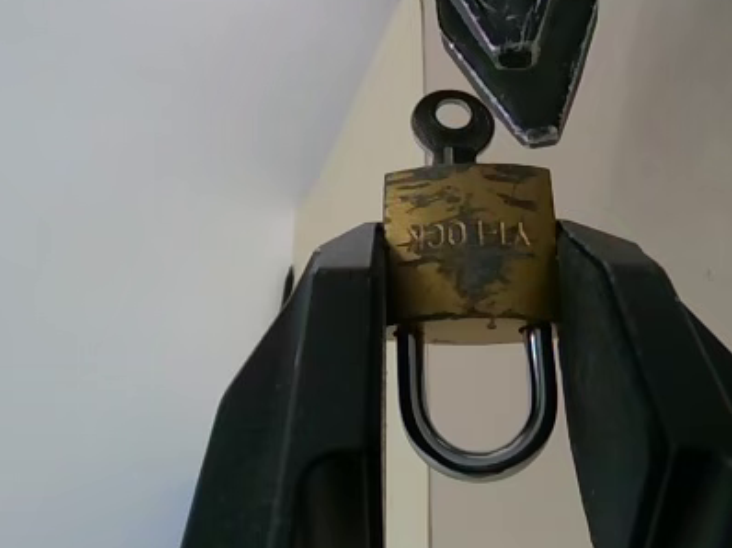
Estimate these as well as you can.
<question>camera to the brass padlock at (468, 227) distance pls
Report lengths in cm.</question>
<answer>9.5 cm.</answer>
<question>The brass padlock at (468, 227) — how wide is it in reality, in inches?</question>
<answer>0.9 in.</answer>
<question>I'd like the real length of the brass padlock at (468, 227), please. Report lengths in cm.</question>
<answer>3.5 cm.</answer>
